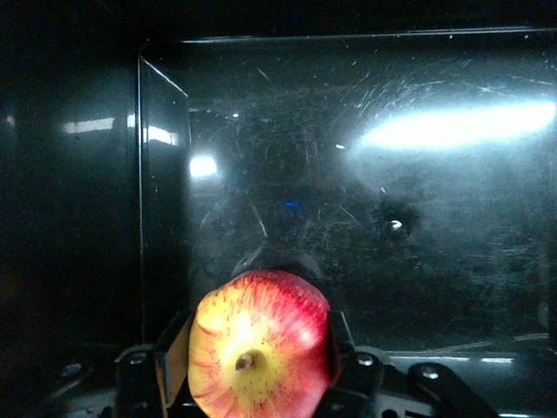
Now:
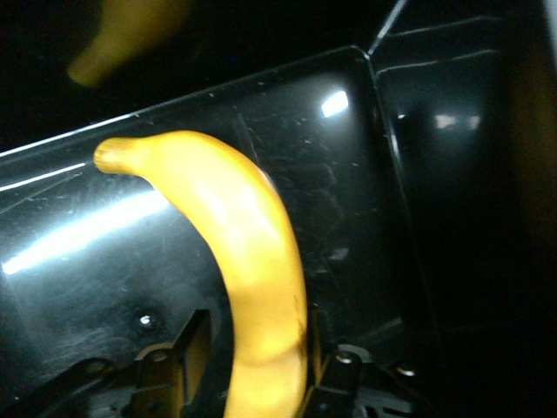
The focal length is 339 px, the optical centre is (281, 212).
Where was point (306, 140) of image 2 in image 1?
out of view
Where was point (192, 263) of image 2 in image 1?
[456, 183]
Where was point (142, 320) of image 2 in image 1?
[390, 223]
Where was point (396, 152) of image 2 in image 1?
out of view
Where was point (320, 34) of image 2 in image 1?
out of view
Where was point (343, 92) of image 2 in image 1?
out of view
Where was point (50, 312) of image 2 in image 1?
[305, 192]
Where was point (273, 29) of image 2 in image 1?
out of view
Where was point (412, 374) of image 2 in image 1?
on the gripper
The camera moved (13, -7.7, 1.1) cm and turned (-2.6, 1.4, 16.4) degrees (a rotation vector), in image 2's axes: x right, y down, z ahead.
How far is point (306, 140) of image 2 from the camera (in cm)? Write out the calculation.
Match in image 1: out of view, so can't triangulate
Estimated depth ≈ 17.0 cm
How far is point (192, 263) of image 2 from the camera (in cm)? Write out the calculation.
Match in image 1: (456, 183)
Lens distortion: small
Corrected for the turn = (456, 183) rotated by (2.6, -1.4, -16.4) degrees = (430, 121)
Disparity in x = 430 − 192 = 238 px
Pixels from centre = 430 − 281 = 149 px
Depth = (focal length × move right − pixels from centre × move ahead) / disparity = (339 × 13 − 149 × 1.1) / 238 = (4407 − 163.9) / 238 = 4243.1 / 238 = 17.8 cm
